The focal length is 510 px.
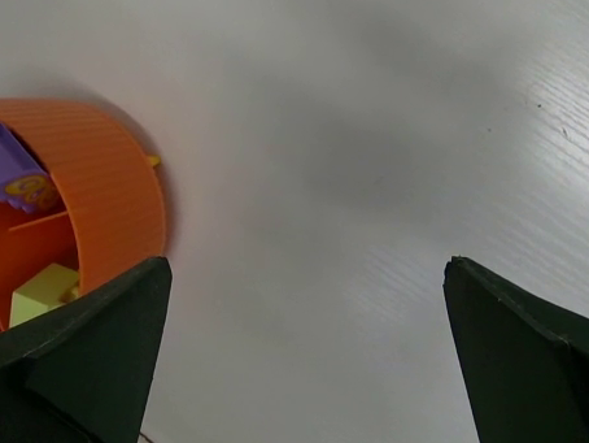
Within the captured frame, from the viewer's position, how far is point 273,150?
0.30 metres

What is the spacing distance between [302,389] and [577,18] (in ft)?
0.86

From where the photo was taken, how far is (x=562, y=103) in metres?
0.24

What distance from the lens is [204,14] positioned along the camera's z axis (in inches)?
11.66

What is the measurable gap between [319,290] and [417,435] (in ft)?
0.35

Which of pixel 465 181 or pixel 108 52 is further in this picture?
pixel 108 52

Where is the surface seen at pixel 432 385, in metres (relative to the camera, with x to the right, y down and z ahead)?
(0.082, 0.096, 0.303)

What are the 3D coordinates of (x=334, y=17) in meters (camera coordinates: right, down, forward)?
(0.021, -0.111, 0.270)

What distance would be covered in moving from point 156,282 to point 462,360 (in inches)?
3.26

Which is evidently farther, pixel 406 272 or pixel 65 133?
pixel 406 272

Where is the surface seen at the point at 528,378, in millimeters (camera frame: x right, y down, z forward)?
(43, 29, 92)

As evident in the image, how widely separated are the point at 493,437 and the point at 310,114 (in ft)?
0.69

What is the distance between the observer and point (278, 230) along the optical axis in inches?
12.36

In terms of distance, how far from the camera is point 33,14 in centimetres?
34.0

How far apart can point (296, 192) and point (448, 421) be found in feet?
0.53

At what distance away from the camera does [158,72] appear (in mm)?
316

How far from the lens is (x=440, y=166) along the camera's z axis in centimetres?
27.0

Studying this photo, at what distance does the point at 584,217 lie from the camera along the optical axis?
9.86 inches

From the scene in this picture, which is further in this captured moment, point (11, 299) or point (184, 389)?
point (184, 389)

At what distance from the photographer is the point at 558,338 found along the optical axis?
84 millimetres

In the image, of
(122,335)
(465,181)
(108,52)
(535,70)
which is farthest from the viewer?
(108,52)

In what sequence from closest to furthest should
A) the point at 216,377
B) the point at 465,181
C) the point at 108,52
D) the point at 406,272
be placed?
the point at 465,181, the point at 406,272, the point at 108,52, the point at 216,377

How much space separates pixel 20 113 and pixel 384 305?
22.3 cm
